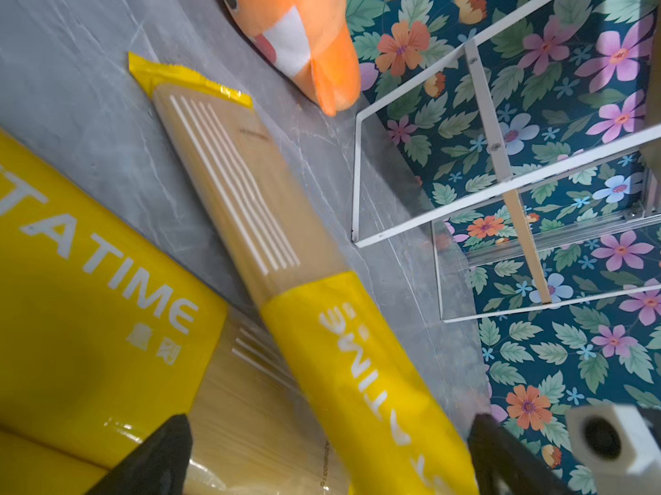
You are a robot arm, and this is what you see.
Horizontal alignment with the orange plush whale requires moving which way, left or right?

left

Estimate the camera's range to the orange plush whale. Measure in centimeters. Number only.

21.9

